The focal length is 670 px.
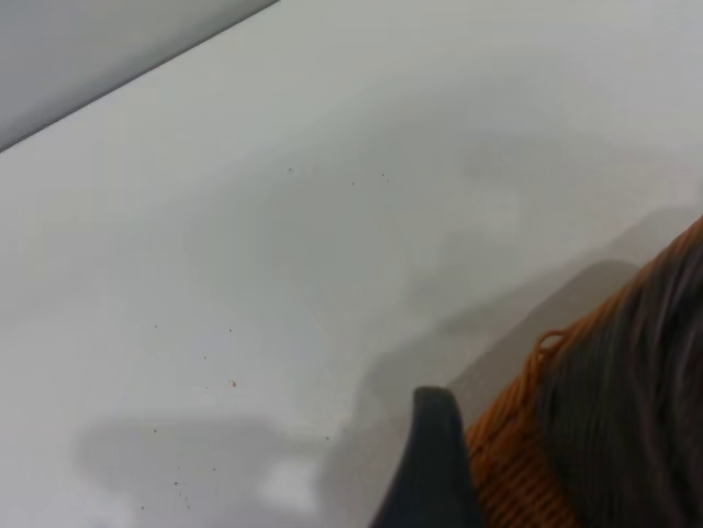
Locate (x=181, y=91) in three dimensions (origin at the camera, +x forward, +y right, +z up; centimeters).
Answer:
(41.6, -10.9, 11.1)

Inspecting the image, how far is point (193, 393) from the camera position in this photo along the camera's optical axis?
36.3cm

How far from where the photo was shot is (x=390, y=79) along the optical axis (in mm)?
443

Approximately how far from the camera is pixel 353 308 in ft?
1.283

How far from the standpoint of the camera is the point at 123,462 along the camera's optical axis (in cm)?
34.7

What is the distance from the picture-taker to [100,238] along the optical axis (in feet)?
1.249

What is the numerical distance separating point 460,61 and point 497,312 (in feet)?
0.576

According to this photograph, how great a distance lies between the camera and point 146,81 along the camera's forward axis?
41.5 cm

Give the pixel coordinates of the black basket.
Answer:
[636, 385]

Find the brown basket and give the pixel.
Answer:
[511,450]

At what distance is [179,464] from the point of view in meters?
0.352

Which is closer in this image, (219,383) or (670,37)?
(219,383)

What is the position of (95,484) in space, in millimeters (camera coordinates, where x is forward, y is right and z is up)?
(342, -133, -107)

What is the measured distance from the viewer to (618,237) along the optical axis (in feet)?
1.370

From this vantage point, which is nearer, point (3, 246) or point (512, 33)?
point (3, 246)

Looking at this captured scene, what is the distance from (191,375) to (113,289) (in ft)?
0.212

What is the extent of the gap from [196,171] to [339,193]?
0.285 ft

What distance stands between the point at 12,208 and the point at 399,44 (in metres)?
0.259
